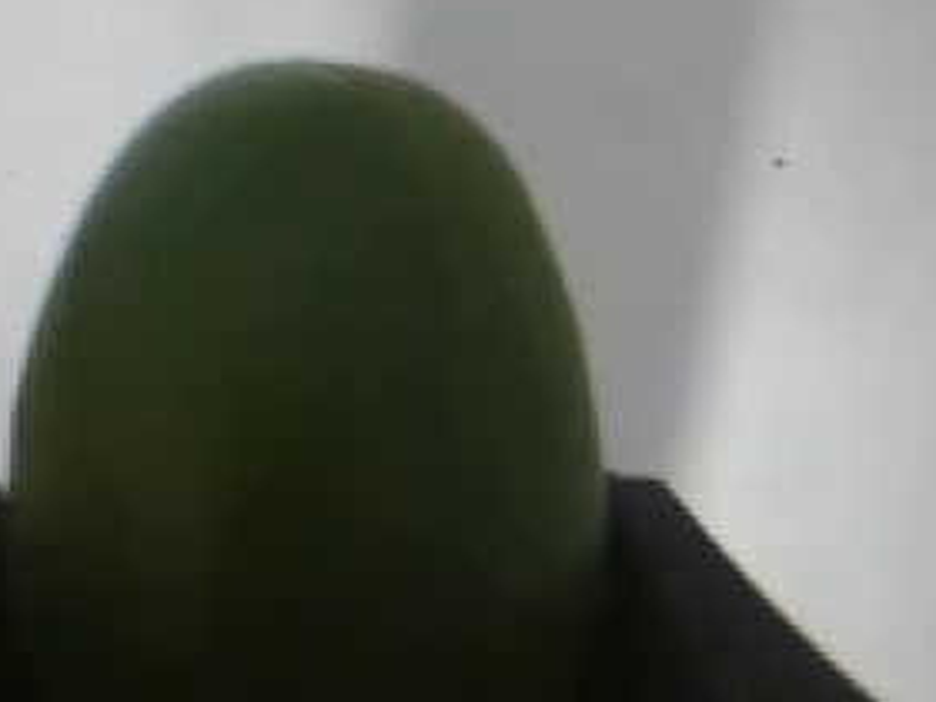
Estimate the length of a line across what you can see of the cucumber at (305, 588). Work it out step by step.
Physical size ≈ 3.7 cm
Endpoints: (5, 580), (596, 597)
Apparent size = √((596 − 5)² + (597 − 580)²) = 591 px
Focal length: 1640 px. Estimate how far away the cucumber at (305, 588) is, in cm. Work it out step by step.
Depth = focal length × physical size ÷ apparent size = 1640 × 3.7 ÷ 591 = 10.3 cm
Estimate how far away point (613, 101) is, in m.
0.202
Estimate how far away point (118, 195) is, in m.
0.109
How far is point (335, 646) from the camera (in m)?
0.096
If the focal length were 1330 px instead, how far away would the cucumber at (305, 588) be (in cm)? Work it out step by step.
Depth = focal length × physical size ÷ apparent size = 1330 × 3.7 ÷ 591 = 8.3 cm
